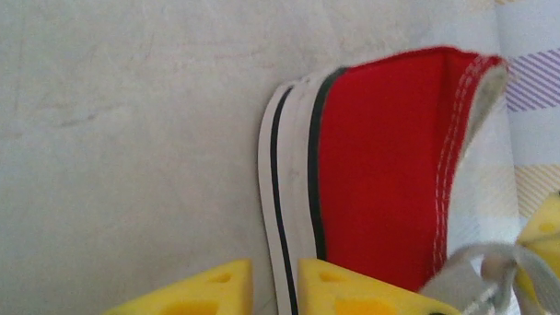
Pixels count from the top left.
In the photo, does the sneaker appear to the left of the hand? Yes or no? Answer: No.
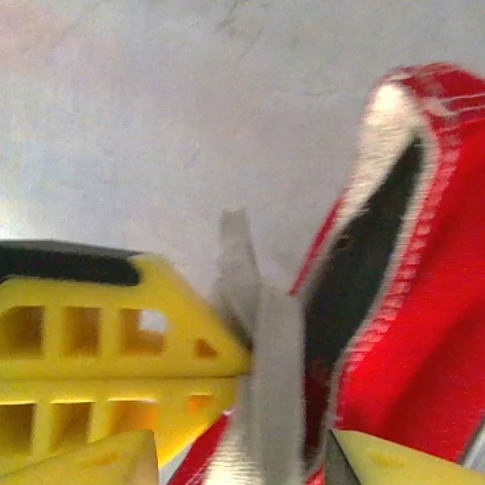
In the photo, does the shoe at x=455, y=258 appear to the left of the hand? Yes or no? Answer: No.
